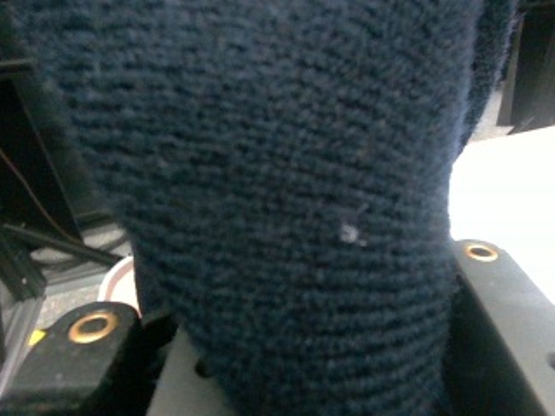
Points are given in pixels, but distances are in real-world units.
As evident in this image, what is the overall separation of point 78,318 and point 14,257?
1.337 metres

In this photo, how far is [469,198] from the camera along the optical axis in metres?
0.511

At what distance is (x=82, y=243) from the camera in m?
1.318

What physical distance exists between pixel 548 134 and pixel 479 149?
0.158 m

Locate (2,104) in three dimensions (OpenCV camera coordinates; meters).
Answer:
(-0.734, -0.277, 1.069)

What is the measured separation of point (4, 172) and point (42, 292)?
39.7cm

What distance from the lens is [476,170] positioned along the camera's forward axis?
22.49 inches

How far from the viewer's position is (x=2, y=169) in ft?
3.700

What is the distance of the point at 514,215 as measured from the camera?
1.541 feet

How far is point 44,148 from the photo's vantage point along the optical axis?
3.827 ft

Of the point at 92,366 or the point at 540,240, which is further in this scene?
the point at 540,240

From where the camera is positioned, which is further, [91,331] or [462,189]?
[462,189]

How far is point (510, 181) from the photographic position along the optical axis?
0.537 metres

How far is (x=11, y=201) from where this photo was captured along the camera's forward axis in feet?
3.859

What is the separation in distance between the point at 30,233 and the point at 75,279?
0.210m

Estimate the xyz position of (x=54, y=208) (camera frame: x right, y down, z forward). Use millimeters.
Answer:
(-704, 3, 1252)

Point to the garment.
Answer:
(288, 198)

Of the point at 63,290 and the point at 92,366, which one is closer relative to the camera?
the point at 92,366
